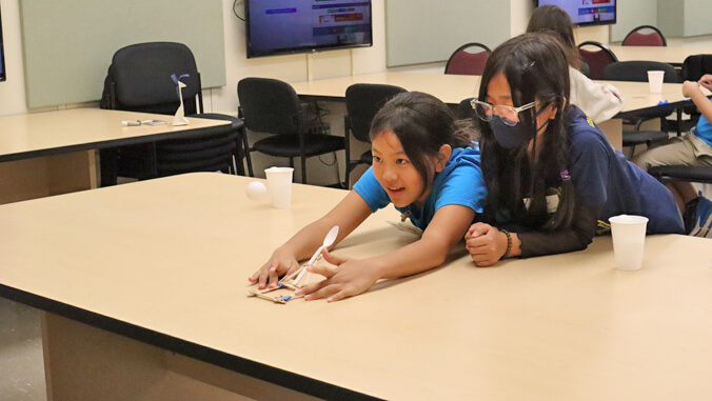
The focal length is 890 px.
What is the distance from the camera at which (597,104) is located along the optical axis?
11.6 ft

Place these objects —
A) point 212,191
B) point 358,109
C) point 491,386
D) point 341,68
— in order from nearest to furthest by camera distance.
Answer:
point 491,386 → point 212,191 → point 358,109 → point 341,68

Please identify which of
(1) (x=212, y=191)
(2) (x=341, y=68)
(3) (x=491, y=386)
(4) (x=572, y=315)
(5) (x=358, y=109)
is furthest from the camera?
(2) (x=341, y=68)

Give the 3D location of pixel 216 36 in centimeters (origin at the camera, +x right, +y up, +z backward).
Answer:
(-81, 95, -514)

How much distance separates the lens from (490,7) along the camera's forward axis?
278 inches

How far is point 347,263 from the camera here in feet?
5.21

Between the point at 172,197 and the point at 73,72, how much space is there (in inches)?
93.1

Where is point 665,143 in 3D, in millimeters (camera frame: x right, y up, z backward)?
(1333, 245, -3822)

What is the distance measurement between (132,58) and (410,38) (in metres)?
2.49

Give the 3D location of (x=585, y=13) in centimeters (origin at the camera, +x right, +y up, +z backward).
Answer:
(201, 165, -779)

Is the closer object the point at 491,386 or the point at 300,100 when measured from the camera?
the point at 491,386

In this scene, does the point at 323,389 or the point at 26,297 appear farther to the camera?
the point at 26,297

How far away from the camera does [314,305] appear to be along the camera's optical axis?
150cm

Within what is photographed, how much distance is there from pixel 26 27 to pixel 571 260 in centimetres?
337

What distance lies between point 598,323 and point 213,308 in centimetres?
63

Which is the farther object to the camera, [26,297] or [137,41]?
[137,41]

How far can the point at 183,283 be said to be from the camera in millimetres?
1628

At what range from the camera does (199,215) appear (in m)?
2.16

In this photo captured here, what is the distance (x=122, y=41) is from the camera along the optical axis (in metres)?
4.66

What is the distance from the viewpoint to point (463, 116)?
3.77 metres

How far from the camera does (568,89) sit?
177 cm

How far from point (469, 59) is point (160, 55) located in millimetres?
2229

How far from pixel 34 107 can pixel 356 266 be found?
3.27 meters
